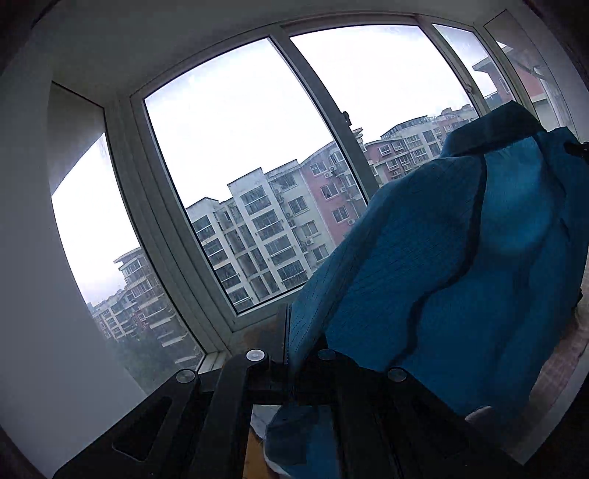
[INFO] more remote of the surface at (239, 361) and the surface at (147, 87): The surface at (147, 87)
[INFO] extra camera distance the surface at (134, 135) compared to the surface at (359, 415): 64.2 centimetres
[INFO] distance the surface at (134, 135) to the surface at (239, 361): 102.4 centimetres
